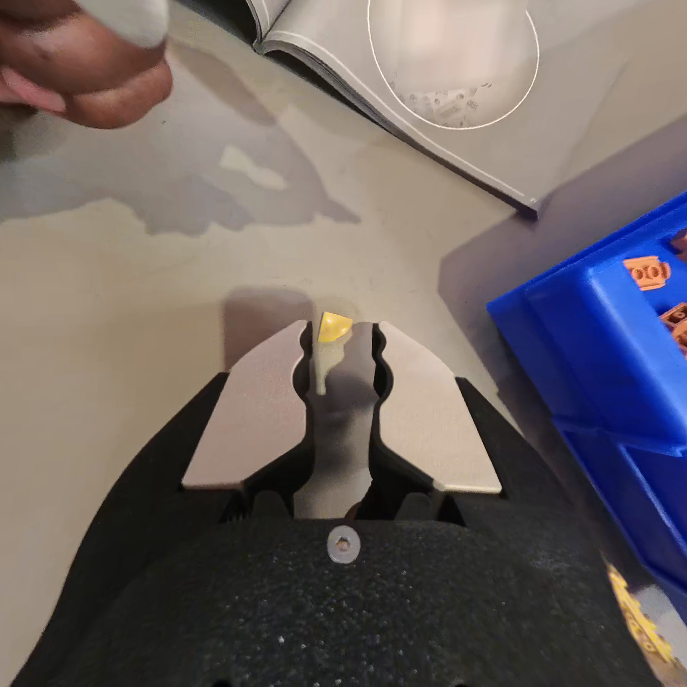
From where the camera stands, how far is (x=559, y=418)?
130 mm

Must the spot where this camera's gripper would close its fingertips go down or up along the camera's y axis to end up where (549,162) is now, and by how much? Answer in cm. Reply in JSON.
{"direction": "up", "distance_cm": 9.9}

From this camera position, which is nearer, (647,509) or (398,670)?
(398,670)

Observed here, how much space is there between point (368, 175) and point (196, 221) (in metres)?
0.101

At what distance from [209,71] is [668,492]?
0.291 m

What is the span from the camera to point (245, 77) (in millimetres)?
168

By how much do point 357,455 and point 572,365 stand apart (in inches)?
4.11

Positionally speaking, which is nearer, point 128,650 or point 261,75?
point 128,650

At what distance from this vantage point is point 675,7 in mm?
188

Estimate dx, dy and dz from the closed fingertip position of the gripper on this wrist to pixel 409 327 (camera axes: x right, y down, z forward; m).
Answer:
(0.038, 0.000, 0.018)

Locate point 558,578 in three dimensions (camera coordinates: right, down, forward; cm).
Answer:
(3.7, 4.1, 5.0)

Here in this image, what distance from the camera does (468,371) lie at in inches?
6.36

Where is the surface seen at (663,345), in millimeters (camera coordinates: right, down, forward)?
(95, 1, 86)

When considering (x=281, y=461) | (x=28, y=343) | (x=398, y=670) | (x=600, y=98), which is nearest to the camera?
(x=398, y=670)

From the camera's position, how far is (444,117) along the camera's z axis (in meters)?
0.169

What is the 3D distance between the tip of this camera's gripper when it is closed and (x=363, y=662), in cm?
11.8

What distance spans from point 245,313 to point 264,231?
48 millimetres

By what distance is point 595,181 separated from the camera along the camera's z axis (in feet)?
0.575

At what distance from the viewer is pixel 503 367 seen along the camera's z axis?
163 mm

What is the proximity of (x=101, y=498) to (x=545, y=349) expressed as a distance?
219 mm

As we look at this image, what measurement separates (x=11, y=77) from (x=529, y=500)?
0.177 m

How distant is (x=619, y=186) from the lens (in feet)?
0.577

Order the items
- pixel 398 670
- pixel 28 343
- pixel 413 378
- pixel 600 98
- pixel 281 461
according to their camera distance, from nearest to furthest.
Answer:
pixel 398 670
pixel 281 461
pixel 413 378
pixel 28 343
pixel 600 98

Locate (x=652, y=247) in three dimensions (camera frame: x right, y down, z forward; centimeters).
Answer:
(15.2, -4.7, 14.2)

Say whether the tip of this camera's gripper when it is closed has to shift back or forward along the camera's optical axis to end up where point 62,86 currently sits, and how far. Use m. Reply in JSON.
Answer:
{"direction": "back", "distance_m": 0.062}

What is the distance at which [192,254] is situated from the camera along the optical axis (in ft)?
0.519
